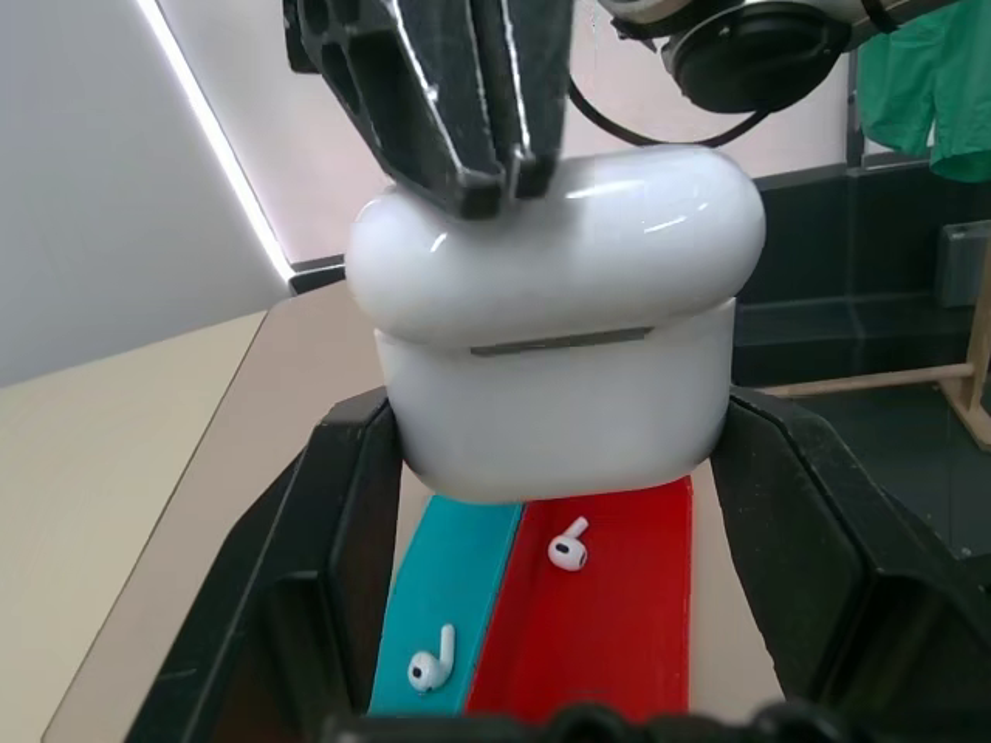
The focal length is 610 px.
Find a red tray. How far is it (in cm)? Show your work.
Pixel: (576, 661)
Endpoints: (499, 598), (688, 601)
Size in the image = sqrt((688 - 499)^2 + (601 - 598)^2) = 189 px
Real size ≈ 8.0 cm
Distance = focal length * real size / size in the image = 610 * 8.0 / 189 = 25.8 cm
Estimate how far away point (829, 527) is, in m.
0.063
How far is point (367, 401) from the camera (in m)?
0.090
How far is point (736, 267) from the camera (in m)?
0.070
